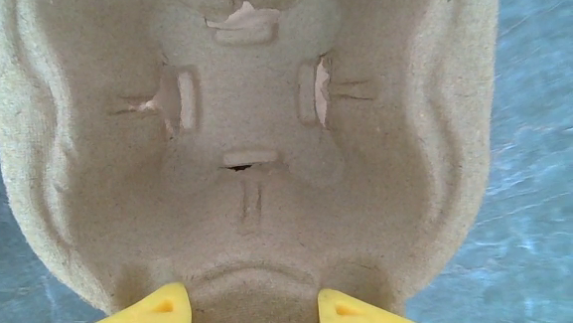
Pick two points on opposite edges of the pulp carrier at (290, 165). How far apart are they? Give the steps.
Real span: about 10.5 cm
Edges: (1, 165), (488, 165)
Span in the image = 488 - 1 = 487 px
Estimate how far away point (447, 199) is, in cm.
8.4
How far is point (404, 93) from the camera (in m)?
0.087
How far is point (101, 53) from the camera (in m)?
0.098
